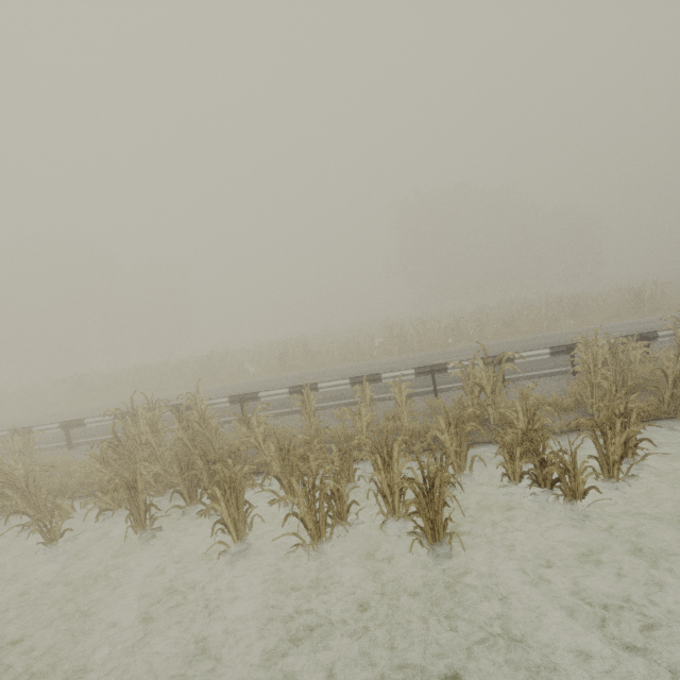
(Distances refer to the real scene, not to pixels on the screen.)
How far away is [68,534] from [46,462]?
2616 millimetres

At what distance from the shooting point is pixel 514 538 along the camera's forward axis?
5.16 m

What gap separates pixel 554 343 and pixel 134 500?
1486 cm

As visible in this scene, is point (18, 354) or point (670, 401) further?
point (18, 354)

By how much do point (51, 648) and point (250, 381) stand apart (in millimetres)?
13475

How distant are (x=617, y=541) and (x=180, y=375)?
23.8m

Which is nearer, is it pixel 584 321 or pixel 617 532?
pixel 617 532

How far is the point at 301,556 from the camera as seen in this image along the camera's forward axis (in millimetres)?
5562

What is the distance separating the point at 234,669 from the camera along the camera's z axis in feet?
12.8

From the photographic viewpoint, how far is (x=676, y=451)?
253 inches

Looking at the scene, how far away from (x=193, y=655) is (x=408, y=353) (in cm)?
1697

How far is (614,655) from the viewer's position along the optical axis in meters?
3.38

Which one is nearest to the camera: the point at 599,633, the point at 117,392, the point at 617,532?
the point at 599,633

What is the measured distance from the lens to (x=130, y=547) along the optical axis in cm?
662

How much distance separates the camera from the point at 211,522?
22.8 ft

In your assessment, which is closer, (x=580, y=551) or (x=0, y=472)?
(x=580, y=551)

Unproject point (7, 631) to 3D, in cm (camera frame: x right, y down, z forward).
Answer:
(-491, 432, 503)

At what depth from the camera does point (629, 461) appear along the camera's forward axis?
5.77 meters

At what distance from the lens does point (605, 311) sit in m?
19.9

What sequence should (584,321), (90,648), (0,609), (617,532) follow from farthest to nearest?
(584,321) → (0,609) → (617,532) → (90,648)

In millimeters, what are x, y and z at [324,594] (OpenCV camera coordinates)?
(-214, 3535, 4723)
